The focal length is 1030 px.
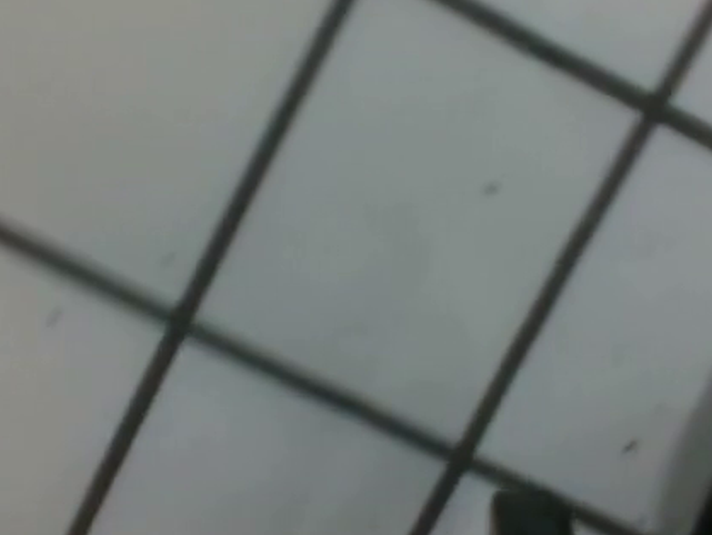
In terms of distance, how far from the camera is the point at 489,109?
123 millimetres

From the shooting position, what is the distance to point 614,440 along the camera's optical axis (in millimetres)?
127

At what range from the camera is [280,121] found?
12.3 centimetres

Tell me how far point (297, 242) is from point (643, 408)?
47 millimetres

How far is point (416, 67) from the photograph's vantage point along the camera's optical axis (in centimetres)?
12.2

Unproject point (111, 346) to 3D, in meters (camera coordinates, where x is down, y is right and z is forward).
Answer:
(0.010, -0.030, 0.125)

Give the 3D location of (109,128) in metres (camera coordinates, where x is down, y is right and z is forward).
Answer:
(-0.016, -0.029, 0.122)

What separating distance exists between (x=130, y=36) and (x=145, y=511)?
5.8 cm

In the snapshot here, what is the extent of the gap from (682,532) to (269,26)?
0.261 ft

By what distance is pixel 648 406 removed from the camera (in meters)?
0.13

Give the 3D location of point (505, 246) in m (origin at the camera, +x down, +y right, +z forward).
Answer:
(-0.003, 0.018, 0.124)

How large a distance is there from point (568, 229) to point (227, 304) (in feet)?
0.14

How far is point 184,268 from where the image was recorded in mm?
124

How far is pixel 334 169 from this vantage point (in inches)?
4.85

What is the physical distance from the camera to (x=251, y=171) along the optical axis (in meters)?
0.12

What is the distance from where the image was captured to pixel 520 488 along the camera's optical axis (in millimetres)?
127

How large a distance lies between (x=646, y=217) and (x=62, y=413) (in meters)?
0.07
